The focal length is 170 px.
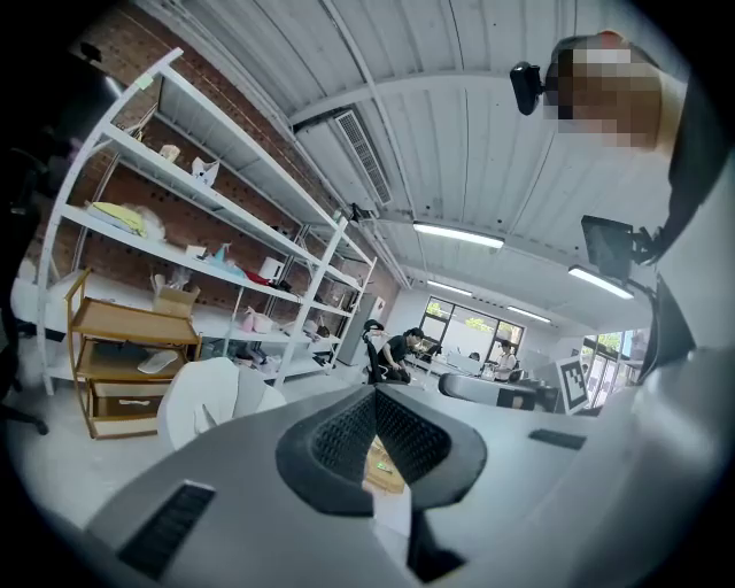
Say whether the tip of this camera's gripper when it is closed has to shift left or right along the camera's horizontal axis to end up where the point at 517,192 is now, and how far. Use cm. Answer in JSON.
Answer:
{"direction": "right", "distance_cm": 156.1}

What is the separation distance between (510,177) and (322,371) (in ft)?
11.478

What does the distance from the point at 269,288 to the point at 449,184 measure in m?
2.240

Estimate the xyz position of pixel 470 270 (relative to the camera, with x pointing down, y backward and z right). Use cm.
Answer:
(-58.4, -361.1, 222.7)

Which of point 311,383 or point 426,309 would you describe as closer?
point 311,383

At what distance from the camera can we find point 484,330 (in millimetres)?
4716

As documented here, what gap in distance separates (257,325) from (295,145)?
75.33 inches

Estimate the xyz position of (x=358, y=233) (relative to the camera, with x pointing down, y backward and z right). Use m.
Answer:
(-1.232, -3.298, -0.257)

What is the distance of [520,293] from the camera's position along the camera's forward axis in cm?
320.1

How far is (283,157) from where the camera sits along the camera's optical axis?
151.0cm

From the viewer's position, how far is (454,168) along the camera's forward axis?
1531mm

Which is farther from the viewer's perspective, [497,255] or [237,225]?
[497,255]

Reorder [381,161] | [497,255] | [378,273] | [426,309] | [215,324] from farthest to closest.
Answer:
[426,309] > [378,273] > [497,255] > [381,161] > [215,324]

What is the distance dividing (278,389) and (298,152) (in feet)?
8.967

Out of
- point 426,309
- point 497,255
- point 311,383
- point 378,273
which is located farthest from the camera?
point 426,309

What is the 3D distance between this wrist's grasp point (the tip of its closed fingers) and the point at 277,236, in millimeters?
1435

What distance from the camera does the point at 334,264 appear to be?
2.896m

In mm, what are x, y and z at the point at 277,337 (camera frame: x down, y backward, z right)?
(394, -1524, -907)

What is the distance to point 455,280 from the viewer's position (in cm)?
396.4

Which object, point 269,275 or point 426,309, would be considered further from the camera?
point 426,309

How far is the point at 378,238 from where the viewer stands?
3.142 m

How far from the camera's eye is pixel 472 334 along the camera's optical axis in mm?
4835

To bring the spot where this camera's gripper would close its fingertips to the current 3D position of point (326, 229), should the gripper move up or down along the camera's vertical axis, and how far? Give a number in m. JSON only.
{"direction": "up", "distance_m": 0.842}

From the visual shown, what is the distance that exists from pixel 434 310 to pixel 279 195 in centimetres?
516.8

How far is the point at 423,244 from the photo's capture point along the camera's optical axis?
350.8 centimetres

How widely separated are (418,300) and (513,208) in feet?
13.975

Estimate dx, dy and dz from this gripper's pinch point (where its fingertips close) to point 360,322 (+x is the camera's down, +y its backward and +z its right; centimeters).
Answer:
(45.7, -324.8, -24.0)
